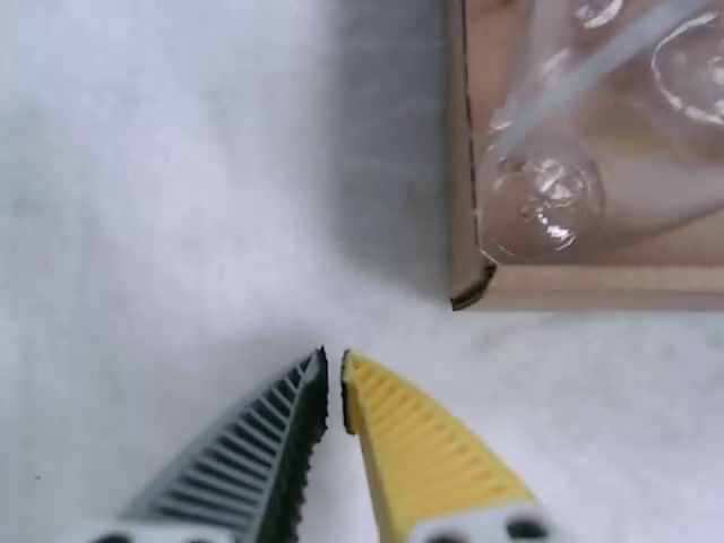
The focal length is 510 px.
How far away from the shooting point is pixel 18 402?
0.146 meters

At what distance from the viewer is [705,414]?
144mm

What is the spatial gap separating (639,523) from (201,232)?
149 mm

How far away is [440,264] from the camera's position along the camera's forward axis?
5.93 inches

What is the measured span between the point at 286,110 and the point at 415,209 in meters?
0.050

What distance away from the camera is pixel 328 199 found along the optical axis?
0.501ft

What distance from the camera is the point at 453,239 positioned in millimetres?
144

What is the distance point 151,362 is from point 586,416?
4.94 inches

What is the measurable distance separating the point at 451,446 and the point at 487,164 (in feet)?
0.289

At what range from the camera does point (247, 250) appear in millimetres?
153

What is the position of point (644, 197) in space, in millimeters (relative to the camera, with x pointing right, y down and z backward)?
(82, -22, -150)

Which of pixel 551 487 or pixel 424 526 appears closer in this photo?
pixel 424 526

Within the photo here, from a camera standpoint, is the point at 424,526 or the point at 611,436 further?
the point at 611,436

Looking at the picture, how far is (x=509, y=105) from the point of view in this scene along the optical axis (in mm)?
153

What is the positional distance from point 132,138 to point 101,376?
0.072m

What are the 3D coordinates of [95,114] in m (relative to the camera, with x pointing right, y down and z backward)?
(-0.084, -0.049, -0.160)

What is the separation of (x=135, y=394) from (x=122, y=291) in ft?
0.100

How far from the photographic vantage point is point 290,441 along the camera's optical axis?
3.92 inches

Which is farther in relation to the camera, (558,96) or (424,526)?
(558,96)

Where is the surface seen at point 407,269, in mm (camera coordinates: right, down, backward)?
(13, -1, -150)

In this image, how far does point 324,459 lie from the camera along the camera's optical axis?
14.3 centimetres
